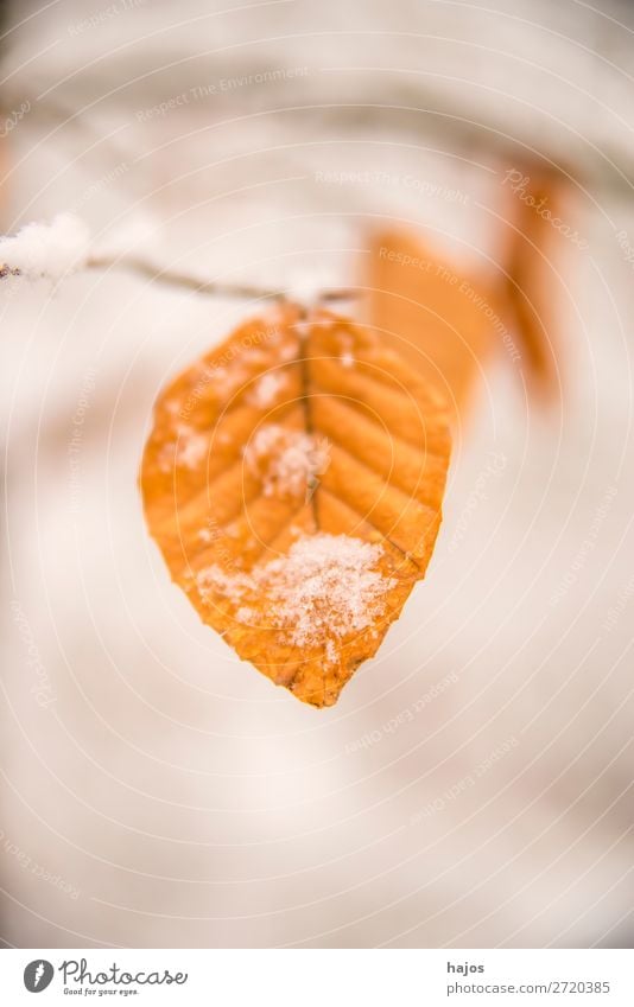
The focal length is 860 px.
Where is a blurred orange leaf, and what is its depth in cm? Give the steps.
Location: (429, 311)
Edge pixels: (379, 233), (474, 382)
Size in pixels = √((474 - 379)² + (382 - 233)²) = 177 px
True size ≈ 3.0 cm
Depth = focal length · true size / size in pixels = 860 · 3.0 / 177 = 14.6 cm
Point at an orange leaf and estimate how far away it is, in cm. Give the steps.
Location: (298, 494)
Edge pixels: (295, 308), (305, 700)
Size in pixels = √((305 - 295)² + (700 - 308)²) = 392 px
True size ≈ 6.3 cm
Depth = focal length · true size / size in pixels = 860 · 6.3 / 392 = 13.8 cm
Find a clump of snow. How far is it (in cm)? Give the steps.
Location: (310, 591)
Edge pixels: (201, 596), (393, 584)
Size in pixels = √((393 - 201)² + (596 - 584)²) = 192 px
True size ≈ 3.1 cm
Depth = focal length · true size / size in pixels = 860 · 3.1 / 192 = 13.9 cm
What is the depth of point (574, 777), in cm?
15.2
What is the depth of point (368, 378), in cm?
13.3
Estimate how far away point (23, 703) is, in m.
0.149
